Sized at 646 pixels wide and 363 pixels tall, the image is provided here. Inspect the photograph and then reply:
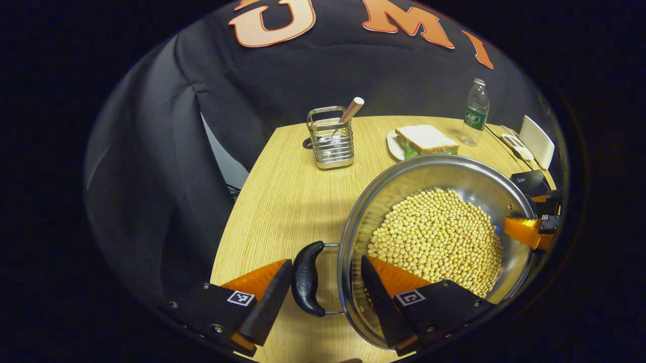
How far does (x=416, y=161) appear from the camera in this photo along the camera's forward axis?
0.17 metres

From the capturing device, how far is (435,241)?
0.15 meters

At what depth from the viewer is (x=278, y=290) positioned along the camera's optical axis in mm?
90

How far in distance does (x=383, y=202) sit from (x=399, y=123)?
0.33 meters

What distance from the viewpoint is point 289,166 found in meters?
0.30

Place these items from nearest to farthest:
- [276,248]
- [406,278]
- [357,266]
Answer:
[406,278] → [357,266] → [276,248]

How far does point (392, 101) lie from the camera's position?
0.39 m

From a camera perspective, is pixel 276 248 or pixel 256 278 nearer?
pixel 256 278

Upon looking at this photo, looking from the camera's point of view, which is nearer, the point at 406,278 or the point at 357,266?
the point at 406,278

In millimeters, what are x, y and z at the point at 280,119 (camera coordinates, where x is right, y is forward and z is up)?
(-135, 466, 237)

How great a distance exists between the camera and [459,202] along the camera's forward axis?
0.553ft

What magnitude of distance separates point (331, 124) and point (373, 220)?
0.17 metres

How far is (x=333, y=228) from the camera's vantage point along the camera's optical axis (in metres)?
0.20

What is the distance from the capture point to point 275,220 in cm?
21.9

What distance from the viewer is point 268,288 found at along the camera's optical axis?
0.08 m

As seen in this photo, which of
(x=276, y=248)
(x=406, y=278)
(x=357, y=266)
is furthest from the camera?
(x=276, y=248)

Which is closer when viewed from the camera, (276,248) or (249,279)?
(249,279)

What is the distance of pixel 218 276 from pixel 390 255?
22.7cm

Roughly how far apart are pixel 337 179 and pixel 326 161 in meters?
0.04

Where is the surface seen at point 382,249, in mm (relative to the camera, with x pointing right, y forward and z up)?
(67, 158, -83)

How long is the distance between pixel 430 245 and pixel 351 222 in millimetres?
110

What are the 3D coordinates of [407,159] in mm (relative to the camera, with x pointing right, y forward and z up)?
(99, 169, 33)

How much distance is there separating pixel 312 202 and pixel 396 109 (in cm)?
42.4
